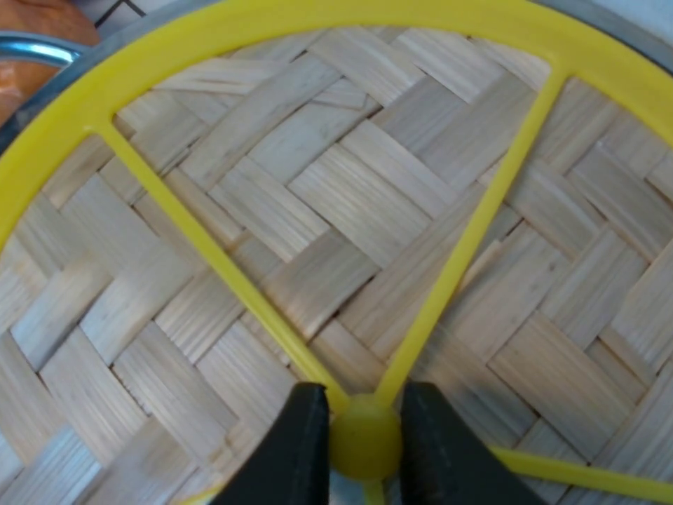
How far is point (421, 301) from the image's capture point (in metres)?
0.14

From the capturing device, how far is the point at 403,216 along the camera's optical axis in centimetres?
14.7

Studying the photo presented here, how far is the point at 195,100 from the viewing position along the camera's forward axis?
0.17 metres

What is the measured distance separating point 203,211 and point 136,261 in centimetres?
2.0

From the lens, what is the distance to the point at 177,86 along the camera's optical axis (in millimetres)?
171

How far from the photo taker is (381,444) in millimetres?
106

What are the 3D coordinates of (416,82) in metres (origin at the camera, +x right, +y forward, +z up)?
(0.020, 0.162, 0.043)

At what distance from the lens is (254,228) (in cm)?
15.1

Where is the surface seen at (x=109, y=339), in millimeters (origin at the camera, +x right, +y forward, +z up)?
(-52, 147, -20)

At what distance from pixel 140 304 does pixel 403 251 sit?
0.06 metres

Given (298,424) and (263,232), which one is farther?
(263,232)

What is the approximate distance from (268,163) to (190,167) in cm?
2.0

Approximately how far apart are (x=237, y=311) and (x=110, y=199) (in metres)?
0.05

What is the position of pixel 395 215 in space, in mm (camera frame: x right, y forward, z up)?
(14, 147, 9)

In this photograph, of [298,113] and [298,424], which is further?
[298,113]

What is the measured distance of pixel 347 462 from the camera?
0.10 metres

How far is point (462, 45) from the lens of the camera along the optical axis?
0.542ft

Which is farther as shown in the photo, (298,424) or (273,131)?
(273,131)

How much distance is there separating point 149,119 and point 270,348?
0.236 ft

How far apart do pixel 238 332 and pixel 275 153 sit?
46mm

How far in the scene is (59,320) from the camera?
15.1 cm
